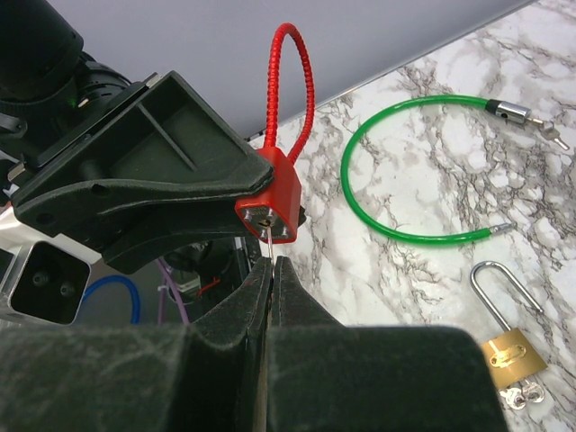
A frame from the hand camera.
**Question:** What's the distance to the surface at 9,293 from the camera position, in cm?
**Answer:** 18.2 cm

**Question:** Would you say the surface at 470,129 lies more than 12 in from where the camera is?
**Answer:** yep

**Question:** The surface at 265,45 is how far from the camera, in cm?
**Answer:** 61.1 cm

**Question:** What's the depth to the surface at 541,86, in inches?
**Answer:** 20.4 in

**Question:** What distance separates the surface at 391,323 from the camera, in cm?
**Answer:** 44.5 cm

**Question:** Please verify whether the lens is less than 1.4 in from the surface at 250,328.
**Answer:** nope

